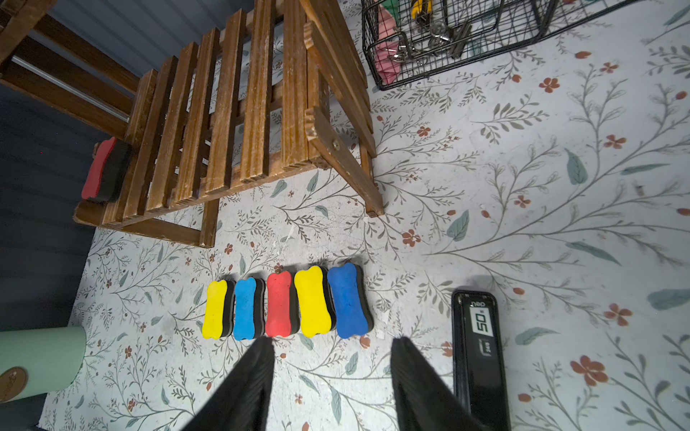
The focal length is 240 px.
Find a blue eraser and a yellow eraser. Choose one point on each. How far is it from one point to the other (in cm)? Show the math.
Blue eraser: at (353, 315), depth ≈ 25.4 cm
Yellow eraser: at (310, 280), depth ≈ 29.1 cm
Gap across the image ≈ 5.5 cm
Depth gap = 29.1 - 25.4 = 3.7 cm
Distance = √(gap across the image² + depth gap²) = √(5.5² + 3.7²) = 6.6 cm
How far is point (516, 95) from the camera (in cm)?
27.1
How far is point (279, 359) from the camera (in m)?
0.299
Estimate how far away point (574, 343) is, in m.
0.197
